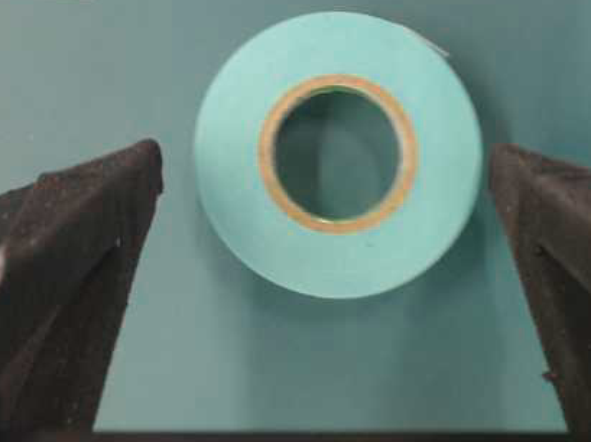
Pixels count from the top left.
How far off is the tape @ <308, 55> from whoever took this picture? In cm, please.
17.6 centimeters
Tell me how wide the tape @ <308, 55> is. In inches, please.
2.1 inches
